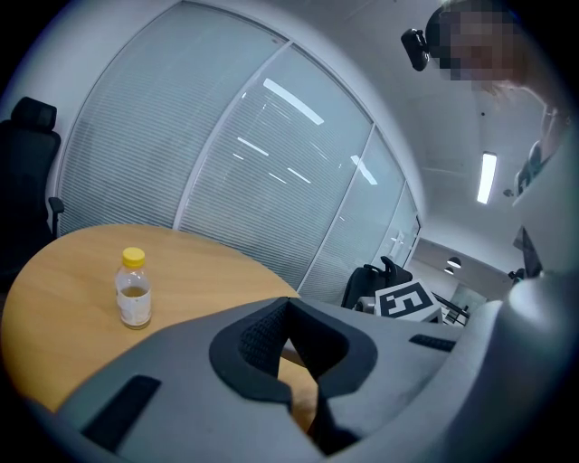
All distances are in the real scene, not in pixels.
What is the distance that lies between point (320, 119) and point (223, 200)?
3.069 feet

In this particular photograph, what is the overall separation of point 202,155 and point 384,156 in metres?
1.80

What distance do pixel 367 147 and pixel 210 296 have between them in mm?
1672

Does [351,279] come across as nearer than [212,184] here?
Yes

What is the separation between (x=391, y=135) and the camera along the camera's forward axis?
4.055 ft

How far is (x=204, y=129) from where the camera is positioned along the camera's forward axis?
1.981 feet

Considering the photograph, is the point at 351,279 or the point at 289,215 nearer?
the point at 351,279

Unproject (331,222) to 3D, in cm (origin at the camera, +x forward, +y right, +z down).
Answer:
(120.9, 38.6, -9.0)

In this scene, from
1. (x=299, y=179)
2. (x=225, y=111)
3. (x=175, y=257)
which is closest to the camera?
(x=175, y=257)

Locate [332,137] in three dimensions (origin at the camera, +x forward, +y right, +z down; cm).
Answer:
(95.5, 35.2, -76.7)

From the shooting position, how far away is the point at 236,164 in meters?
0.75

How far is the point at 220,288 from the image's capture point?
45.2 centimetres

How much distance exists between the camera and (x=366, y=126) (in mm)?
1061

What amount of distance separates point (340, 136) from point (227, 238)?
3.975ft

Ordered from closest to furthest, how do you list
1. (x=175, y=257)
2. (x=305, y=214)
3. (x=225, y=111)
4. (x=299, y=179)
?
(x=175, y=257) < (x=225, y=111) < (x=299, y=179) < (x=305, y=214)

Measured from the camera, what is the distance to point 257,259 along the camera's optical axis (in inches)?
39.62

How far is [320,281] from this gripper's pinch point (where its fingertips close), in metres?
1.42

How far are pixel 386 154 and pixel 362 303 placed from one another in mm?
1868

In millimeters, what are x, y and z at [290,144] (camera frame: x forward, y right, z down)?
(845, 11, -605)

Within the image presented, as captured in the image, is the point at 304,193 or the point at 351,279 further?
the point at 304,193

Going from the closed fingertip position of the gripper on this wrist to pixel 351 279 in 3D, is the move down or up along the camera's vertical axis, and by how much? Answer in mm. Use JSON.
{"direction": "down", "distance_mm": 143}

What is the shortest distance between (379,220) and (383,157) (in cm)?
76.3

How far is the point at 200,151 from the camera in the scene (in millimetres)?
634

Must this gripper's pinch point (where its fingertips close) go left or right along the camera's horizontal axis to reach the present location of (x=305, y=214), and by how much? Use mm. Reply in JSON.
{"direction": "right", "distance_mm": 120}

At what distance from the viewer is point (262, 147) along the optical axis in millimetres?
781

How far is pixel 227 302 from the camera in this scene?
0.41 metres

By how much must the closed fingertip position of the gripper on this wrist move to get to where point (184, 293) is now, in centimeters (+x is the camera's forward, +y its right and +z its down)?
(23.0, -33.2, 13.7)
